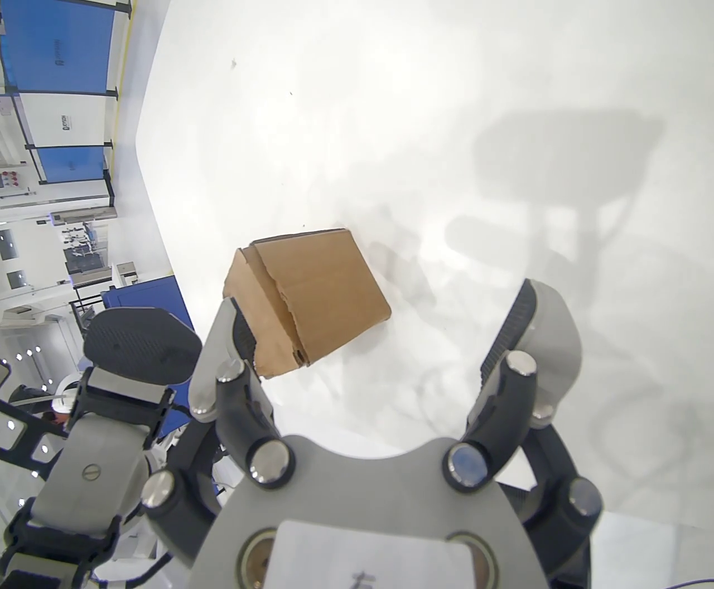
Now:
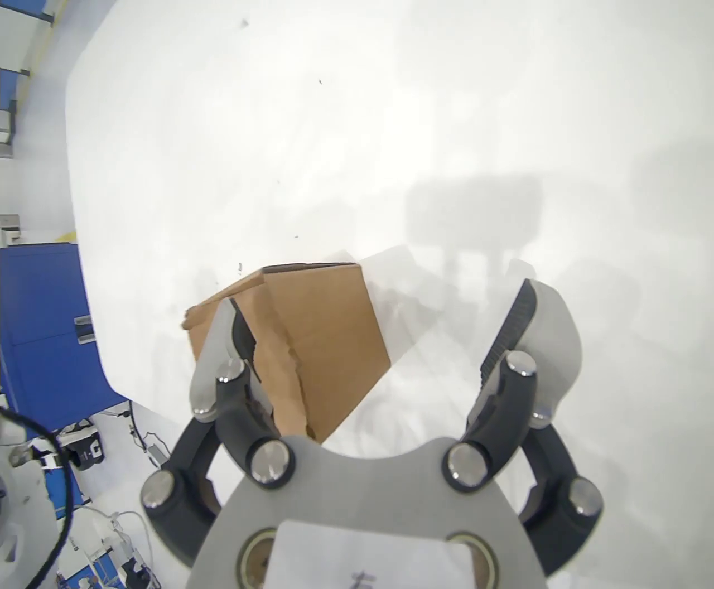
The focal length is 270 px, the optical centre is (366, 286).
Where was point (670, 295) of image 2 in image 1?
[610, 195]
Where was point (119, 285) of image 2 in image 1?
[203, 297]
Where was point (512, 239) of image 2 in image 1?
[453, 181]
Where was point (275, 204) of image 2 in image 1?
[284, 203]
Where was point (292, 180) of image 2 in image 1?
[290, 181]
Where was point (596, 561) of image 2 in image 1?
[609, 493]
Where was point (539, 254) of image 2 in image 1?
[478, 189]
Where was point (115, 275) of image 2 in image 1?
[199, 289]
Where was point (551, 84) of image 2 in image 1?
[454, 30]
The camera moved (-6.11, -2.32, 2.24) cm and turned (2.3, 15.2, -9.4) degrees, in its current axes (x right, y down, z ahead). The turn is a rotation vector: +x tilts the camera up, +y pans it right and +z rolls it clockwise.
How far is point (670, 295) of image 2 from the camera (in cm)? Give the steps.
In image 1: (610, 195)
Lens distortion: too large to triangulate
Depth by eye ≈ 11.6 cm
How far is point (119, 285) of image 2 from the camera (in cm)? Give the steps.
In image 1: (203, 297)
Lens distortion: too large to triangulate
Depth by eye ≈ 39.4 cm
